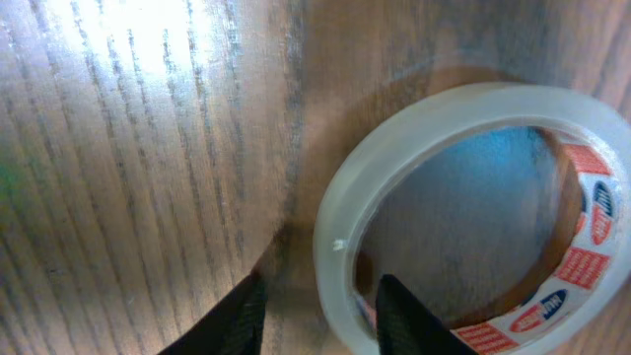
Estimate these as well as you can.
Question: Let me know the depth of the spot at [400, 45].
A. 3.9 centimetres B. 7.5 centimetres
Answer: B. 7.5 centimetres

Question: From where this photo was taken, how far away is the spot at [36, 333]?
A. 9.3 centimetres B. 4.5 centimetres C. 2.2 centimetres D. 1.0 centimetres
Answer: A. 9.3 centimetres

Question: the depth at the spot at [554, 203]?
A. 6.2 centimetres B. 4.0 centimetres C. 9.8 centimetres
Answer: C. 9.8 centimetres

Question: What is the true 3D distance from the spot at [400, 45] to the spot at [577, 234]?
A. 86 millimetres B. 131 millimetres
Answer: A. 86 millimetres

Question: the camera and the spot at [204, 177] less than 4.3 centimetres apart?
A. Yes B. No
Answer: B. No

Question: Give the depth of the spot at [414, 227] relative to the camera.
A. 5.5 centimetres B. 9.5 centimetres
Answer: B. 9.5 centimetres

